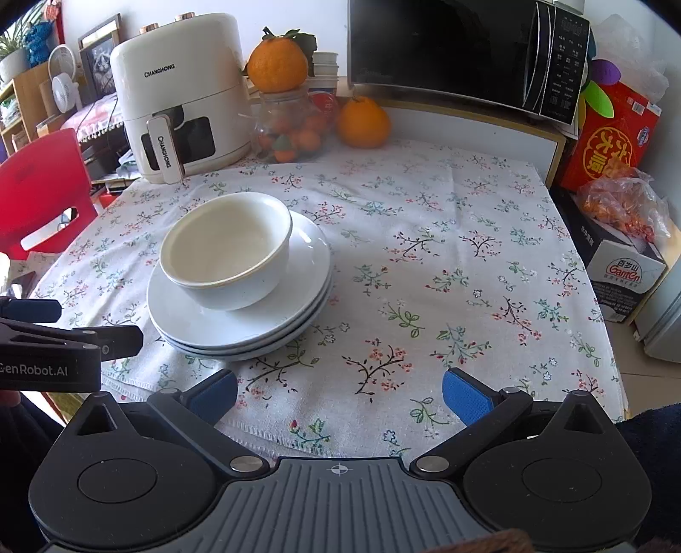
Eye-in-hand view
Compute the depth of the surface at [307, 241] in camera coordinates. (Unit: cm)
Approx. 29.3 cm.

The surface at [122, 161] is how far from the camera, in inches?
Approx. 31.4 in.

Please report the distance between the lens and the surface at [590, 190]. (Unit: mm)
Approx. 562 mm.

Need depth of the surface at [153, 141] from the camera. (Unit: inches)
Approx. 14.7 in.

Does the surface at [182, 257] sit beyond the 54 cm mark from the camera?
Nope.

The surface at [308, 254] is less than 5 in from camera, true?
Nope.

